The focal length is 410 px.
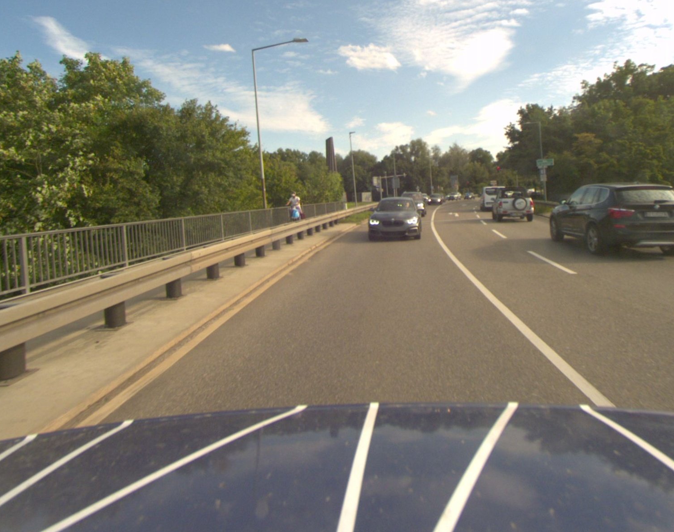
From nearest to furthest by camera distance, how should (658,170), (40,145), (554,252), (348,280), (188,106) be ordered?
(348,280), (554,252), (40,145), (188,106), (658,170)

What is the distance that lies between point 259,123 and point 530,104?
4904cm

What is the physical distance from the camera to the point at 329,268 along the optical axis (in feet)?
31.2

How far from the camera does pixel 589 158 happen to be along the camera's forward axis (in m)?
31.8

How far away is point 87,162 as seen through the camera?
16.6 meters

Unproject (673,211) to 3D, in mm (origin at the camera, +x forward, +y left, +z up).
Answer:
(7447, -6654, 1044)

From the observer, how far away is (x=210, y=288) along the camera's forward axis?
7.56m

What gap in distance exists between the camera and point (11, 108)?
15.1 m

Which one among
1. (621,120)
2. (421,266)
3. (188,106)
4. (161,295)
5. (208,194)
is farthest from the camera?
(621,120)

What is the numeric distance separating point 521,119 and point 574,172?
25903 millimetres

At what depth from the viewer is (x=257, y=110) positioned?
18.4 m

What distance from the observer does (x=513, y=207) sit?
18.7m

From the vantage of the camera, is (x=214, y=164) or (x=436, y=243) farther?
(x=214, y=164)

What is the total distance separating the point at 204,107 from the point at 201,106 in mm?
547

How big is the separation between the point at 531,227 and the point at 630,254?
7.74 m

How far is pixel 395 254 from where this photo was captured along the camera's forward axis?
11161 millimetres

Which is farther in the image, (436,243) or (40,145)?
(40,145)

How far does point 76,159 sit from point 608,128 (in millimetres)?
38484

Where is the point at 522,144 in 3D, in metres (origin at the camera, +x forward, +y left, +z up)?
(48.83, -23.81, 15.36)

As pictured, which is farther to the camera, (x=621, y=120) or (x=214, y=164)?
(x=621, y=120)

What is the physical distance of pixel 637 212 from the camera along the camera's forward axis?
7.74 metres

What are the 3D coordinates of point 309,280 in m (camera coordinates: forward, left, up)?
(8.40, 0.50, -0.25)

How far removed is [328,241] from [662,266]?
31.1ft
